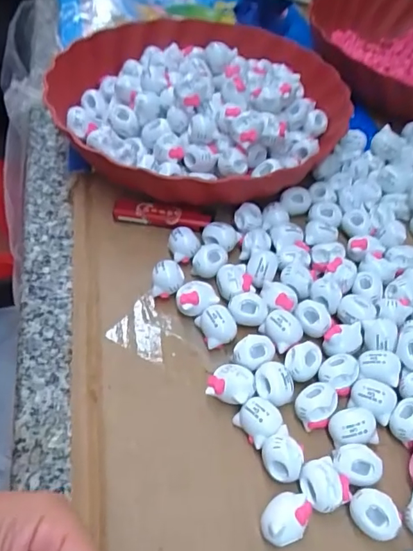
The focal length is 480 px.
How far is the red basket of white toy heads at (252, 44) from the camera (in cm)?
41.0
